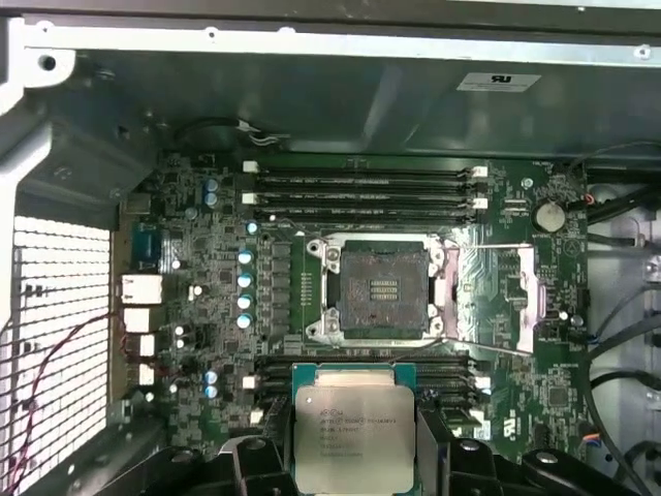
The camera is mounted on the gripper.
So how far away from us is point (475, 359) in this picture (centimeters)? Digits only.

27.4

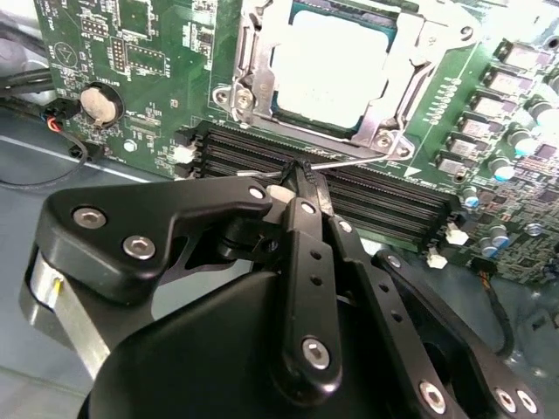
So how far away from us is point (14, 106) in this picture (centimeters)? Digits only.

22.7

